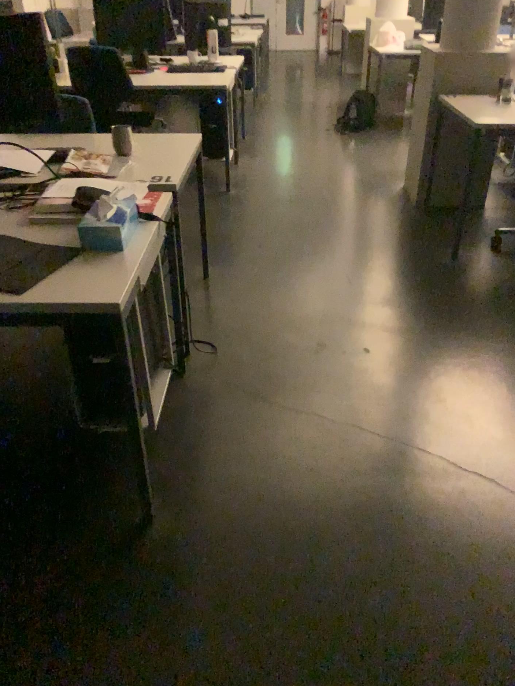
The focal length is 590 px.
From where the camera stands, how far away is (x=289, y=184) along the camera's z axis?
4.37 m

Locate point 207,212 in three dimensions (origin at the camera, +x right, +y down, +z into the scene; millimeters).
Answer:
(-334, -874, 3904)

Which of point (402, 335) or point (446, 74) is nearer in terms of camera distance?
point (402, 335)

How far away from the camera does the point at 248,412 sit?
214cm

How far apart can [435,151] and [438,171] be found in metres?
0.13

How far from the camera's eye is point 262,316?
2758mm

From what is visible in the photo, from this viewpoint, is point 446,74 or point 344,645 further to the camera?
point 446,74

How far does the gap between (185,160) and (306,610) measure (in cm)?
173

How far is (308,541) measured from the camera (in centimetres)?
165

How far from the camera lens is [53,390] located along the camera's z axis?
7.38ft

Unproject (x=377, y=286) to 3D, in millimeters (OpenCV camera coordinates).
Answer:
(616, -290, 3000)

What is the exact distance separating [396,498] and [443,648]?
1.53 feet

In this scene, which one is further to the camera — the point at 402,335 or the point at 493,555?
the point at 402,335

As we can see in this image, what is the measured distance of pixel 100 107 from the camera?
12.7ft

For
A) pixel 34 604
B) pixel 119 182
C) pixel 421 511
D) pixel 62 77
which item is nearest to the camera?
pixel 34 604

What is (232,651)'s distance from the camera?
4.55ft

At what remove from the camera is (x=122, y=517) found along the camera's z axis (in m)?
1.74

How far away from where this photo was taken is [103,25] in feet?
14.1

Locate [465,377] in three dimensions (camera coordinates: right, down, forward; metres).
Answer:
(0.82, 0.13, 2.31)

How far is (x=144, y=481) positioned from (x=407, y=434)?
0.91 meters

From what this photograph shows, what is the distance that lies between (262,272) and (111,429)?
1550mm

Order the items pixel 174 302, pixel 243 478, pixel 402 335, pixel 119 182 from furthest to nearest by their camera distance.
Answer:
pixel 402 335
pixel 174 302
pixel 119 182
pixel 243 478

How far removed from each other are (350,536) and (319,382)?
2.44ft
